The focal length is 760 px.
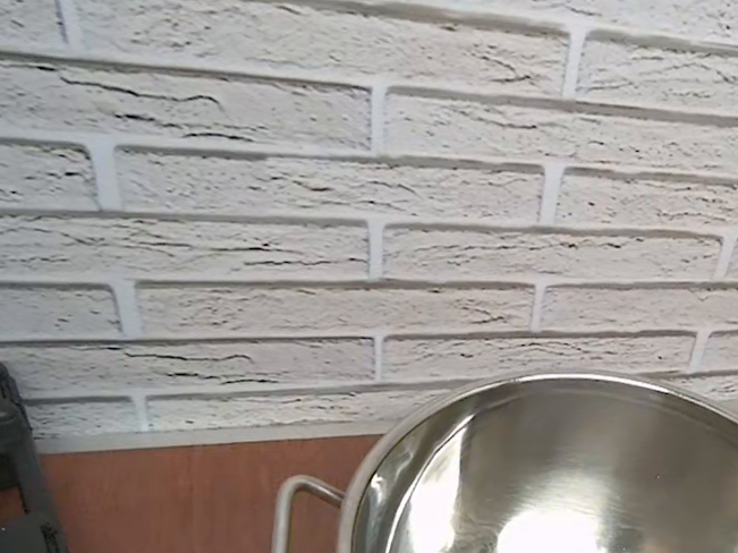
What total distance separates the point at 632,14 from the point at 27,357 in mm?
492

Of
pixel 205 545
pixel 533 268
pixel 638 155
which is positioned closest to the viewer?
pixel 205 545

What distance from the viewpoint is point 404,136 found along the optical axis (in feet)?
1.94

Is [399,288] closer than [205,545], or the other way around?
[205,545]

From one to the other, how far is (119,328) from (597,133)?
0.38 meters

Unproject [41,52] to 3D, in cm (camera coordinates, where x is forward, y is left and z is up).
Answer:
(56.4, 17.9, 11.4)

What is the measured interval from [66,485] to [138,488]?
0.05 m

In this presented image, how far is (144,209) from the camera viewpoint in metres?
0.61

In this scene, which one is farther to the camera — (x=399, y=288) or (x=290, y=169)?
(x=399, y=288)

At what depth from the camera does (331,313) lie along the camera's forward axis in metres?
0.65

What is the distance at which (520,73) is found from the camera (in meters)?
0.57

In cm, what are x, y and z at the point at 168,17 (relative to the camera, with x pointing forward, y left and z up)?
(55.7, 10.8, 13.8)

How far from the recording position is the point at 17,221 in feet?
2.00

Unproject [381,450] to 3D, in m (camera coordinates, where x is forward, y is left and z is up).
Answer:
(0.388, -0.007, -0.081)

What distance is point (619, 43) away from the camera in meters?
0.56

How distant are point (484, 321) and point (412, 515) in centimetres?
26.0

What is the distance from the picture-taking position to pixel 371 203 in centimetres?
61.2

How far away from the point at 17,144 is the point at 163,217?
8.6 centimetres

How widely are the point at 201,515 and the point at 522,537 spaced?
0.767ft

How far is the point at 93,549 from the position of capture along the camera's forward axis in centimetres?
55.8

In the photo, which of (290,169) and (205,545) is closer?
(205,545)

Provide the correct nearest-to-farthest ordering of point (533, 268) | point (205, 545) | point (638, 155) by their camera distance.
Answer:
point (205, 545)
point (638, 155)
point (533, 268)

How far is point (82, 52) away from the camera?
0.56 m
